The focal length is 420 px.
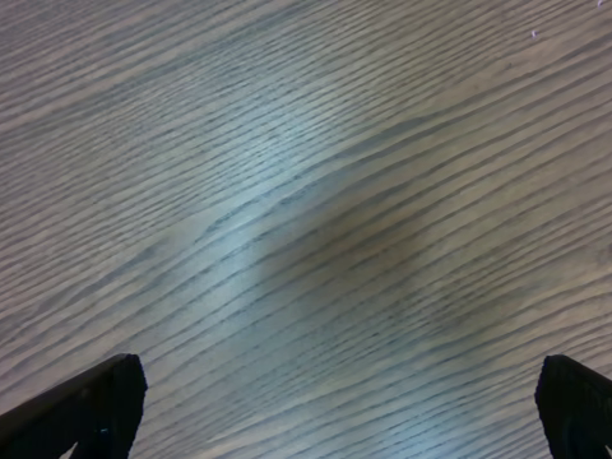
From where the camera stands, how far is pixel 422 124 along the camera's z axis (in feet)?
0.764

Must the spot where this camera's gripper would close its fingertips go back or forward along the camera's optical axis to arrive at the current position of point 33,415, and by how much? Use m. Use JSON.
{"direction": "back", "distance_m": 0.026}

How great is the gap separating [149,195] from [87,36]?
3.67 inches

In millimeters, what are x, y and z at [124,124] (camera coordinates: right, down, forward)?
(-102, -59, 239)

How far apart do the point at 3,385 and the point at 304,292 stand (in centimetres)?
18.7

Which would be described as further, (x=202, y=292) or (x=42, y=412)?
(x=202, y=292)

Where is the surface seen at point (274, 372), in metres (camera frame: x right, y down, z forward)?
(-0.018, 0.086, 0.250)

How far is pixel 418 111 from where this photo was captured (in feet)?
0.762

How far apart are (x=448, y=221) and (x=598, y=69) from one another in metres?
0.124

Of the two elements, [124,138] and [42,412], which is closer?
[42,412]

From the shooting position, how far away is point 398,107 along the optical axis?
9.15 inches

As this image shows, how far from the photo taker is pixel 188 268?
24.5 centimetres

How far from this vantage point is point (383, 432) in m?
0.252

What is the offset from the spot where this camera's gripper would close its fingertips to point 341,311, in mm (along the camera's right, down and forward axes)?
(15, 14, 150)

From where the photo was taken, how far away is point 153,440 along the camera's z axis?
256 millimetres

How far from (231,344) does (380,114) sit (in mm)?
161

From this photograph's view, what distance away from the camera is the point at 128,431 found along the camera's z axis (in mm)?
93

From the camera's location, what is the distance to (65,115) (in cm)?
23.9

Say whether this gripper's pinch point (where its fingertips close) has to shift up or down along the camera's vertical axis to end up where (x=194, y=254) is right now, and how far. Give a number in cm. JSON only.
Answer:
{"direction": "up", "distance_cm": 2.0}

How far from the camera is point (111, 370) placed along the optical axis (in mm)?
87

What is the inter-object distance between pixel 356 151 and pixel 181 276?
0.408ft

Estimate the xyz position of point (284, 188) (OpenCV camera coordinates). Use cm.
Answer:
(-1.2, -2.4, 23.9)

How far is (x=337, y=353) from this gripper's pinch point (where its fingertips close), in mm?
159

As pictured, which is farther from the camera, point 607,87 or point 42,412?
point 607,87

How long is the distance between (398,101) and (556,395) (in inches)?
7.25
